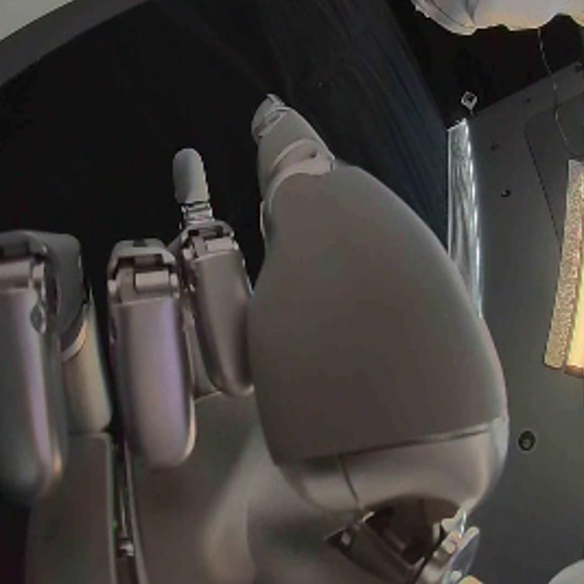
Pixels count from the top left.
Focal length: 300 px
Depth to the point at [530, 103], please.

1.96 m.

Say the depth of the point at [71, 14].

0.17 m.

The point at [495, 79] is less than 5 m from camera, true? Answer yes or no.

Yes.

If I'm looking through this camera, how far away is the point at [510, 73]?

2.11 m.

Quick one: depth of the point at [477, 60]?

2.19 m.

